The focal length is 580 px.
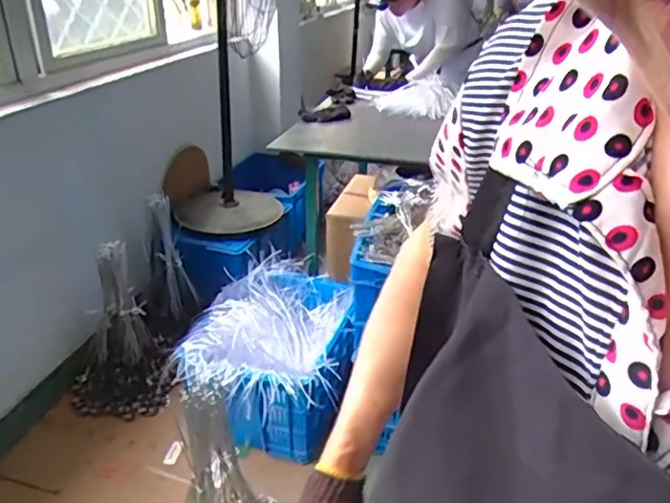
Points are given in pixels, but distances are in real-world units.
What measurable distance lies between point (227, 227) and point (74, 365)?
69.4 centimetres

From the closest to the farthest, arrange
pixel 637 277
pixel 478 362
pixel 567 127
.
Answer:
pixel 637 277, pixel 567 127, pixel 478 362

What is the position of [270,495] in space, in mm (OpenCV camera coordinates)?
(-169, 642, 1533)

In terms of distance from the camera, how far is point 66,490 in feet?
5.342

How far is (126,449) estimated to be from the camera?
170.0 cm

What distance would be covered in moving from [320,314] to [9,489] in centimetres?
101.4

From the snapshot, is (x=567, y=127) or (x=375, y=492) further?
(x=375, y=492)

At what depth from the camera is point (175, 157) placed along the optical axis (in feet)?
7.842

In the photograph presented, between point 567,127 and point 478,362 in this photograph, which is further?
point 478,362

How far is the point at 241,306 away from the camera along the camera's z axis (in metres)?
1.729

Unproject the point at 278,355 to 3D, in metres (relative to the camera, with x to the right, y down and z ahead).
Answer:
(-0.160, 0.293, 1.648)

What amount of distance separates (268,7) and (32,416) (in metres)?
1.457

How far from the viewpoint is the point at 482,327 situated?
24.8cm

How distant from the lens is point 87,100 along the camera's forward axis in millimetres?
1820

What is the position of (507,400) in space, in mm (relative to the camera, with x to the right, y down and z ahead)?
(70, 61, 237)

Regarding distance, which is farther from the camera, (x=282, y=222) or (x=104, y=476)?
(x=282, y=222)

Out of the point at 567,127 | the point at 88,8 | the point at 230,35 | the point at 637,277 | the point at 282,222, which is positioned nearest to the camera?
the point at 637,277

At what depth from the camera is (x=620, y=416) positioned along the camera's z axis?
196 millimetres

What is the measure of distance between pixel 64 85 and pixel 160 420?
1.035 m

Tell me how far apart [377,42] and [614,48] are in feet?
7.424

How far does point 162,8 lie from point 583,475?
6.094 ft

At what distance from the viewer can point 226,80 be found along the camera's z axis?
1.919 meters

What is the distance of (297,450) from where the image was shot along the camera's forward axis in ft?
5.324
